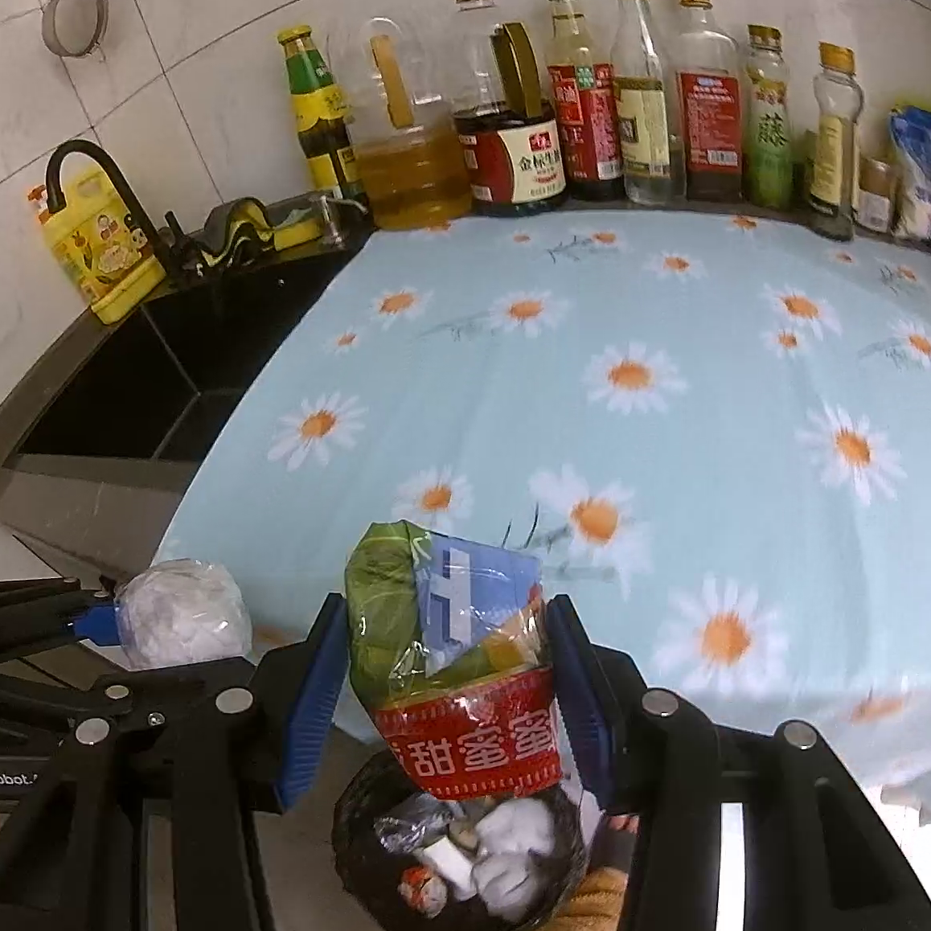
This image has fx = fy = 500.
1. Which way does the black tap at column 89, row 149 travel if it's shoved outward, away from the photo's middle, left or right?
Left
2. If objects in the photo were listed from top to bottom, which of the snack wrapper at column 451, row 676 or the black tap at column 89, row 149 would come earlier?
The black tap
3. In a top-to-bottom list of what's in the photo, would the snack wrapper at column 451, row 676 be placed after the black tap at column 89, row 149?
Yes
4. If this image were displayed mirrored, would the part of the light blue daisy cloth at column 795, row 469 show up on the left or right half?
Left
